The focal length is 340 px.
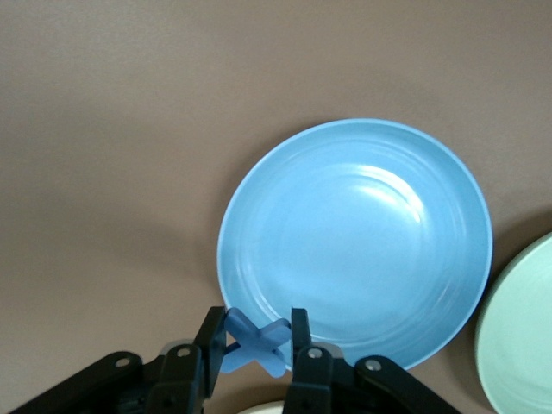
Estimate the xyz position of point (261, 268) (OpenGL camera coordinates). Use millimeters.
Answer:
(-13, -45, -258)

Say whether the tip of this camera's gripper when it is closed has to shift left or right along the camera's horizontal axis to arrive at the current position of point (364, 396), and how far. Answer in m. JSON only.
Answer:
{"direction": "right", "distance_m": 0.037}

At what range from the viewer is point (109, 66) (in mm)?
233

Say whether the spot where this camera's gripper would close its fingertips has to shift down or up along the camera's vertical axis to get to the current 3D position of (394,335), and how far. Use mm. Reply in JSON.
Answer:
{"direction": "down", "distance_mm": 39}

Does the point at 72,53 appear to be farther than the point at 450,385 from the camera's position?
No

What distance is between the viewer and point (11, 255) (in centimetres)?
25.7

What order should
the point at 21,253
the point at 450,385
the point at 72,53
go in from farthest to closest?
the point at 450,385, the point at 21,253, the point at 72,53

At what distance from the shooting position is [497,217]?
0.26 meters

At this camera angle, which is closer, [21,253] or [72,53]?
[72,53]

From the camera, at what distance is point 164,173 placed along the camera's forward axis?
24.9 cm

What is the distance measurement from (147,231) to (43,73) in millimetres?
132

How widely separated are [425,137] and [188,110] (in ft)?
0.54

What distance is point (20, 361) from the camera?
0.27 m

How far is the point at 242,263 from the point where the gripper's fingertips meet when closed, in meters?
0.09

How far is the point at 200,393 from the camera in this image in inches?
4.25

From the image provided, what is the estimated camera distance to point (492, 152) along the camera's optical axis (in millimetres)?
253

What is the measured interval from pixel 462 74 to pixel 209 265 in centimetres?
23.7

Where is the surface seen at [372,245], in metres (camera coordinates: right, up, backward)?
(0.073, -0.027, -0.259)

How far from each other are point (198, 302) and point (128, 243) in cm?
7.1

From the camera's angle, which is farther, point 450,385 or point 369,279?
point 450,385

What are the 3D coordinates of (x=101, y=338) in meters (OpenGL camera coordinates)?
(-0.146, -0.105, -0.272)

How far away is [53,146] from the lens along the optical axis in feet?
0.80

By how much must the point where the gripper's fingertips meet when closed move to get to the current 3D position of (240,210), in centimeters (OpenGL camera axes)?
(-1.7, 6.2, -7.0)

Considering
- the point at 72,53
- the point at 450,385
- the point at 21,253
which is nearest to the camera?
the point at 72,53

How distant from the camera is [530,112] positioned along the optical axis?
0.25 meters

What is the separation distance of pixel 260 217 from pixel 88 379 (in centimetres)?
16.1

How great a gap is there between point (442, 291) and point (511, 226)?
77mm
